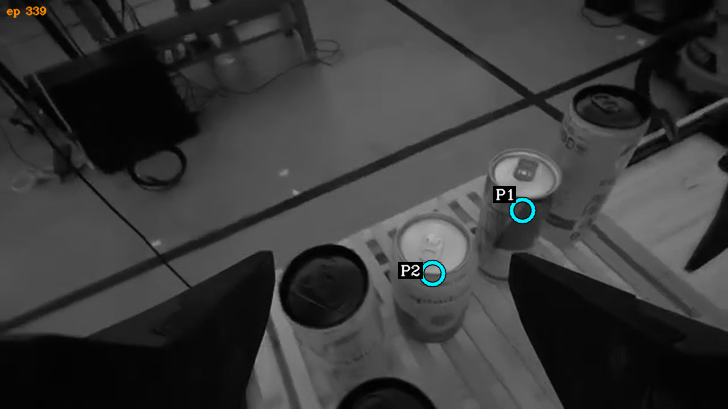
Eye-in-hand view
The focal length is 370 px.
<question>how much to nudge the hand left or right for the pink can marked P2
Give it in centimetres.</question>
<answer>3.3 centimeters to the right, approximately.</answer>
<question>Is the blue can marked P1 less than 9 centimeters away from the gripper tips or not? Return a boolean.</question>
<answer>False</answer>
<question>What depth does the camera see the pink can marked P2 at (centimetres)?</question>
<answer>Roughly 24.4 centimeters from the viewpoint.</answer>
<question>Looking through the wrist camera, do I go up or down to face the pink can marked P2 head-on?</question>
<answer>Down.</answer>
